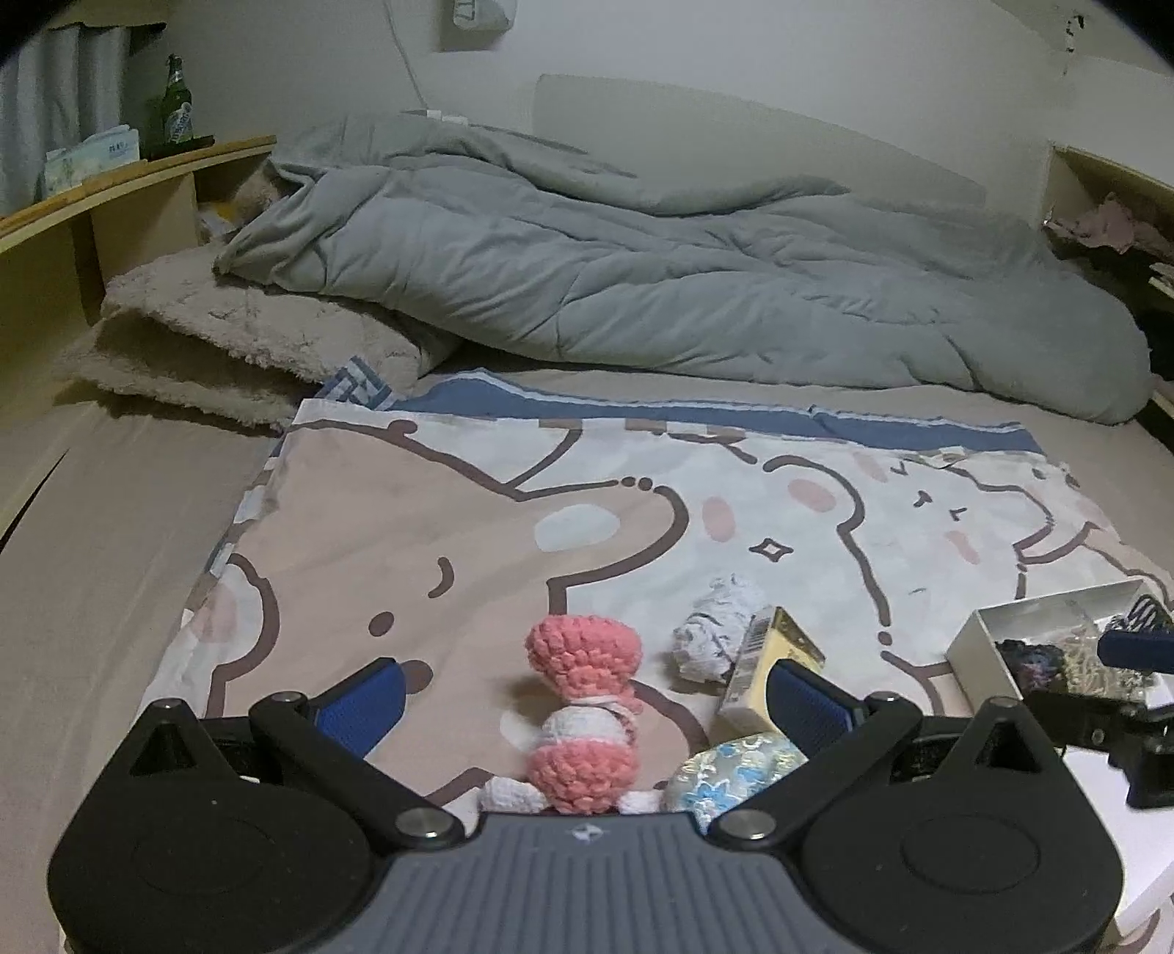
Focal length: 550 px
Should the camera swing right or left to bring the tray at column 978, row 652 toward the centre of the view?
right
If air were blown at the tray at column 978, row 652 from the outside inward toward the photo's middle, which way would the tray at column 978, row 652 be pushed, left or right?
left
